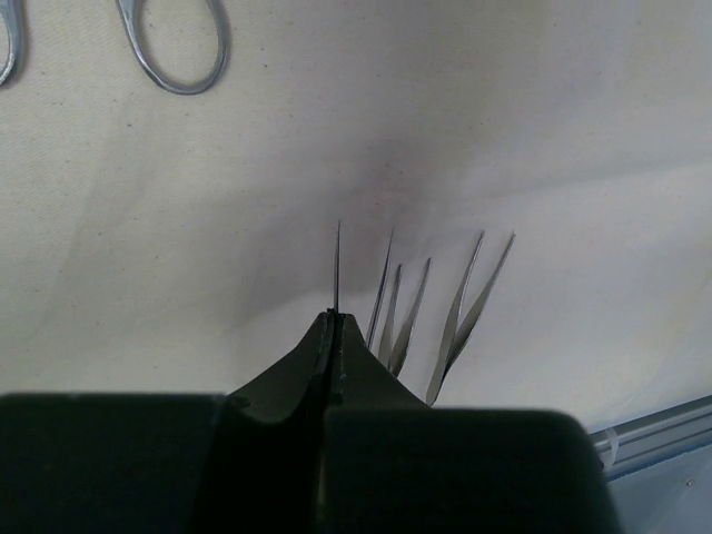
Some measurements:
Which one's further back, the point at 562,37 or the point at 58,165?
The point at 562,37
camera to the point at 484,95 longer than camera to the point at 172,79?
Yes
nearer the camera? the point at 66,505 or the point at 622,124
The point at 66,505
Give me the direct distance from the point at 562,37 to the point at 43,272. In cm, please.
Approximately 18.5 cm
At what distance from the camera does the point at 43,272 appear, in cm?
Approximately 13.2 cm
